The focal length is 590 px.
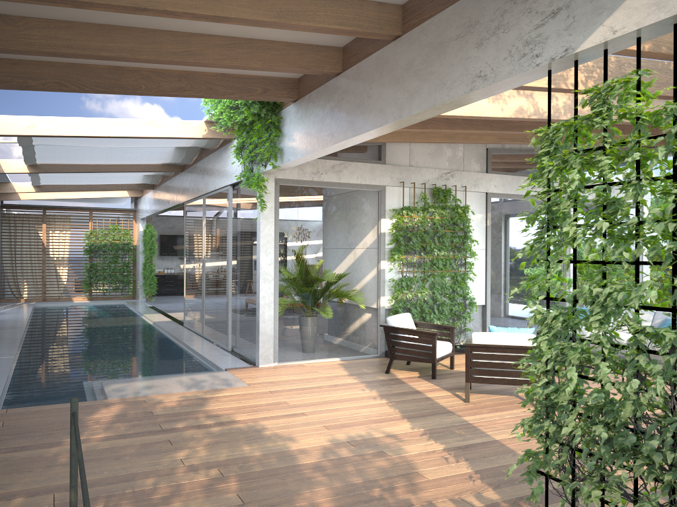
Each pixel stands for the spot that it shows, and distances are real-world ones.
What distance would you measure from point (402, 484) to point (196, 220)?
8817mm

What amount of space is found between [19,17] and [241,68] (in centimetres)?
186

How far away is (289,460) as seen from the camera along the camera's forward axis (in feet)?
14.7

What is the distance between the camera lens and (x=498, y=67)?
3.80 m

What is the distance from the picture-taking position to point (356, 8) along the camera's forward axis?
471cm

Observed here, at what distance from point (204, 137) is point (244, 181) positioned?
5.43 feet

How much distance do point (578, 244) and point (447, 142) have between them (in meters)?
6.10

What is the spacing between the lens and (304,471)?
168 inches

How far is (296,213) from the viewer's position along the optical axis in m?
8.46

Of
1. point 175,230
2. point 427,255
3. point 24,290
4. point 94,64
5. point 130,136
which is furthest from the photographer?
point 175,230

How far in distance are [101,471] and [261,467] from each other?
45.2 inches

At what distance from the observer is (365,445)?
484 centimetres

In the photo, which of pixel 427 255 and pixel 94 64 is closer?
pixel 94 64

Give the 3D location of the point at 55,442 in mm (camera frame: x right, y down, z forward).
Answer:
(-2345, 1572, 4865)

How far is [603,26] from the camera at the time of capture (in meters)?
3.08

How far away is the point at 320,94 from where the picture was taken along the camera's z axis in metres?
6.34

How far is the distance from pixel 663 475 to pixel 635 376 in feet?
1.57

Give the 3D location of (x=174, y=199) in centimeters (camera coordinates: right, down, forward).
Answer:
(-388, -129, 1389)

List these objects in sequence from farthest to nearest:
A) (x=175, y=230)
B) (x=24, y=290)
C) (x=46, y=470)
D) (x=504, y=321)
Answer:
1. (x=175, y=230)
2. (x=24, y=290)
3. (x=504, y=321)
4. (x=46, y=470)

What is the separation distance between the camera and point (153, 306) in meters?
17.4

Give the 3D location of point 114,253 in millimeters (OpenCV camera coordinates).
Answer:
(-7595, -11, 19897)

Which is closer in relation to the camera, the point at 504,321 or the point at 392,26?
the point at 392,26

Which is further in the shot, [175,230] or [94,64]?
[175,230]
